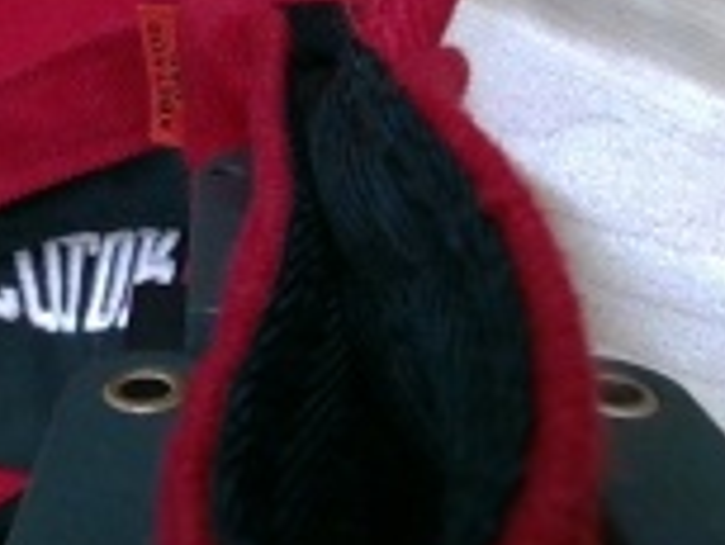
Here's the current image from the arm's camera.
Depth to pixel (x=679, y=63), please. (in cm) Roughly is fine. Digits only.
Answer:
22
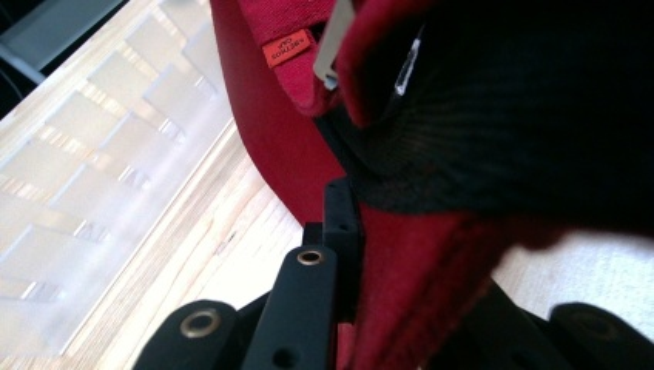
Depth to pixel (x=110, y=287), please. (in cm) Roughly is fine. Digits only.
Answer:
20
